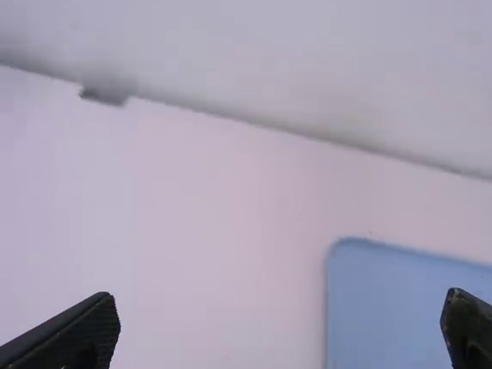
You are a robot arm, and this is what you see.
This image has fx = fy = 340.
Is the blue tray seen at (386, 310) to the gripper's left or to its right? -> Right, that's it.
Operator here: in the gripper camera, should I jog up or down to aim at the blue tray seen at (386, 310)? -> Looks like down.
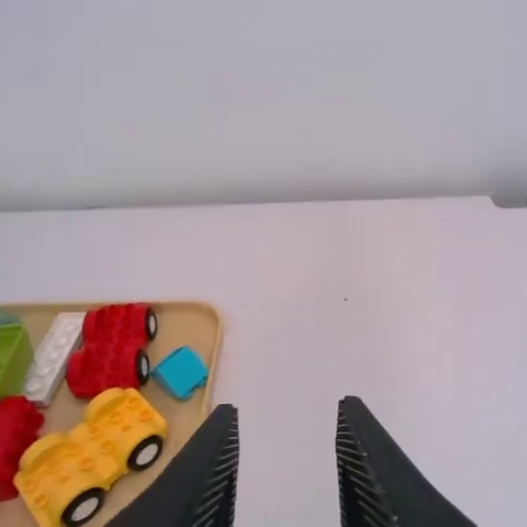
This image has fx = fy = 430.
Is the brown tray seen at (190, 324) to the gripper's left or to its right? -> Left, that's it.
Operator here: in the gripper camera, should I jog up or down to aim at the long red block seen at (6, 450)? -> Looks like down.
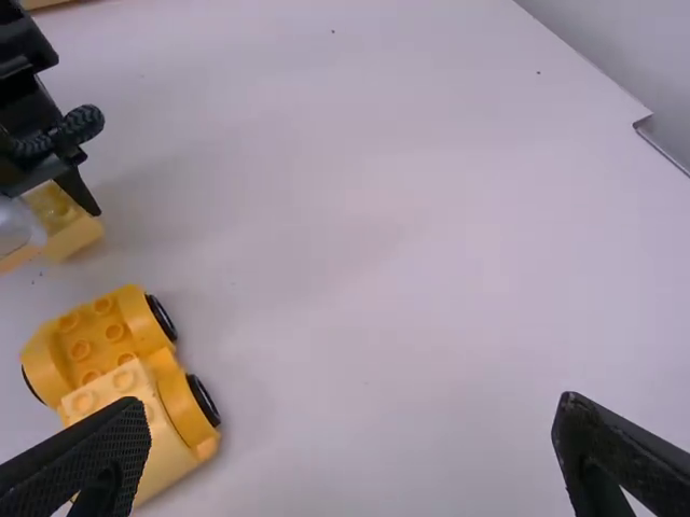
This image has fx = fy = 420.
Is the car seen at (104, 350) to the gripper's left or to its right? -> Left, that's it.
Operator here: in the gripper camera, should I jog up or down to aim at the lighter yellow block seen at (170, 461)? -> Looks like down.
